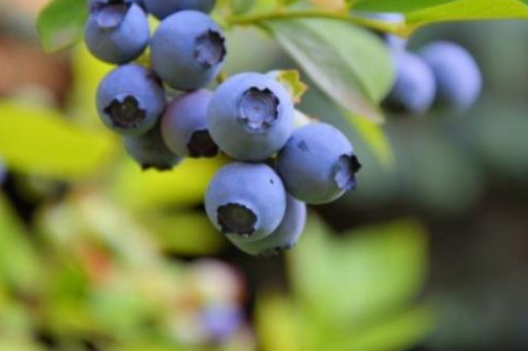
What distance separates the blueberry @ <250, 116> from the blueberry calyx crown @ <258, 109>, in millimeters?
3 mm
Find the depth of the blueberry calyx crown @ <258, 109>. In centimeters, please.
27.8 cm, roughly.
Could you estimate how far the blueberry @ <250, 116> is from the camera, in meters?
Somewhere near 0.275 m.
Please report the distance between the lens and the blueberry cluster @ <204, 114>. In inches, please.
The blueberry cluster @ <204, 114> sits about 11.4 in away.
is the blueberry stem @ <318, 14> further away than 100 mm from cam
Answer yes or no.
yes
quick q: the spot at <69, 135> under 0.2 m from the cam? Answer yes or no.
no
